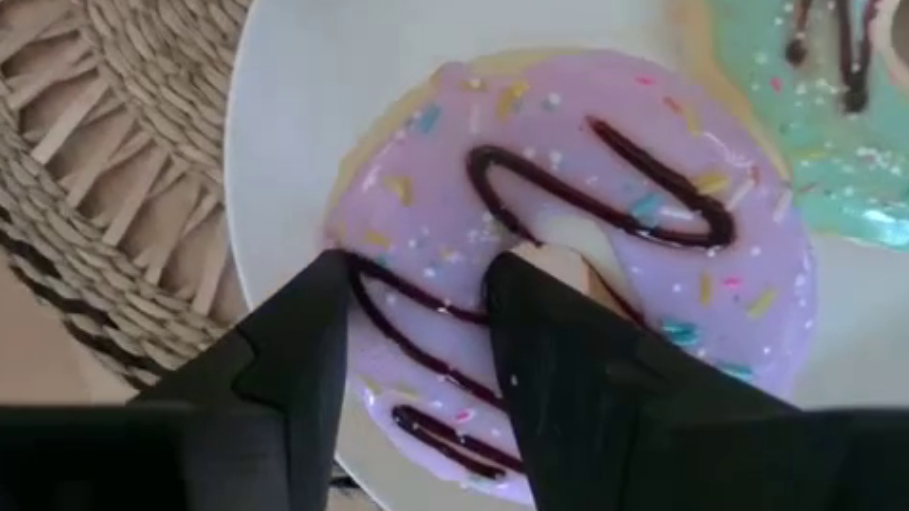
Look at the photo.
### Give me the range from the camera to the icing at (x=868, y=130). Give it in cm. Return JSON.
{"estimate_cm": 10.4}

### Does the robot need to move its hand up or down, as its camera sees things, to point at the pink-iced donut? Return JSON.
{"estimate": "up"}

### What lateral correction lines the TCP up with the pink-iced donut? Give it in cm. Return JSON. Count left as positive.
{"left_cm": -1.9}

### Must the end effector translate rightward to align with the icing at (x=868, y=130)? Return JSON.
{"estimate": true}

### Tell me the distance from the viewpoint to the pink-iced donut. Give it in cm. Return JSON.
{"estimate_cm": 9.5}

